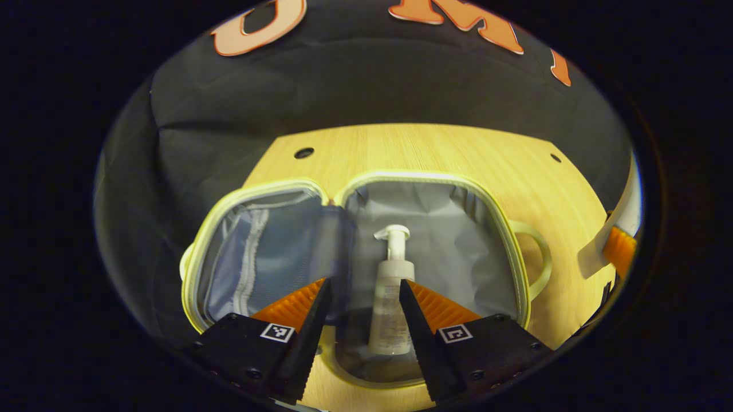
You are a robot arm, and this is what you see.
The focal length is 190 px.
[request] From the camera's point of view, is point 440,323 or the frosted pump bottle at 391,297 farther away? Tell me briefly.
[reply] the frosted pump bottle at 391,297
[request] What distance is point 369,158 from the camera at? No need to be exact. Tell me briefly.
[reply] I'd estimate 433mm.
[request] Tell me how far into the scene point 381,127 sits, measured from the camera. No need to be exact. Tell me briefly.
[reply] 533mm or so.
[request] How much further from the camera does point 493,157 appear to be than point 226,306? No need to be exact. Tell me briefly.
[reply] Roughly 218mm.
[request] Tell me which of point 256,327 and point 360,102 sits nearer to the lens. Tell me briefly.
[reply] Point 256,327, I think.
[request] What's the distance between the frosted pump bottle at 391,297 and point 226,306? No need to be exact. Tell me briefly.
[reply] It's about 243mm.
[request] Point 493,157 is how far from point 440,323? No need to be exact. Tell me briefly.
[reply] Around 498mm.
